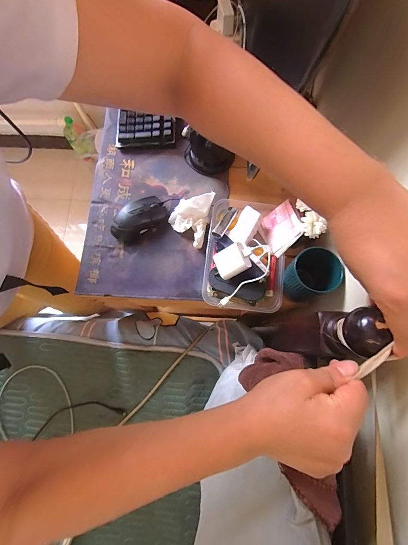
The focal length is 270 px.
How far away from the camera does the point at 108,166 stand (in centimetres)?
59.2

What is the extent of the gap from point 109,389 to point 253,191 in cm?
56.6

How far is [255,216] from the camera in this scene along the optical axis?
1.632ft

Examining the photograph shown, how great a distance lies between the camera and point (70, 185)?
1.301m

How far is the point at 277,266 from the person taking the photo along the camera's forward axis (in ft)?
1.660

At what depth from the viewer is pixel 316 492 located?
265 millimetres

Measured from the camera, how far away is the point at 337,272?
1.385ft

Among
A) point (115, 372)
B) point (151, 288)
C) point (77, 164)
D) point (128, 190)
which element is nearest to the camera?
point (151, 288)

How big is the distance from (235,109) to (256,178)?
367 mm

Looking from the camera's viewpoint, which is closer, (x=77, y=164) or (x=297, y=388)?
(x=297, y=388)

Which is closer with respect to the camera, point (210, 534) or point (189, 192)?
point (210, 534)

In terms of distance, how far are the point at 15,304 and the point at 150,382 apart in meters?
0.409

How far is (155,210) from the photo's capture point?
54.7 centimetres

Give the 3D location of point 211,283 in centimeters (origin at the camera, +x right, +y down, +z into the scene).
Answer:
(1.4, 1.9, 47.9)

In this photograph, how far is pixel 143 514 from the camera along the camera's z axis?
1.942ft

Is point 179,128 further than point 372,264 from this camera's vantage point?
Yes

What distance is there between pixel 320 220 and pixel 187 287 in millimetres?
263

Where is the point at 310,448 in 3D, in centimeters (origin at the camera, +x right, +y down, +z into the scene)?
(8.6, 14.2, 22.1)

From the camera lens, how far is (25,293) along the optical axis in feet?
2.011

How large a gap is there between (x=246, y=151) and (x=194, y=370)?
21.04 inches

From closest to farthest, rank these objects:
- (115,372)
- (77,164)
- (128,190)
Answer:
(128,190)
(115,372)
(77,164)

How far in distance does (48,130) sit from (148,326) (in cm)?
112.9

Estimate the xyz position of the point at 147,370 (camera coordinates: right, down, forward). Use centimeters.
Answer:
(-13.6, 23.7, 66.0)
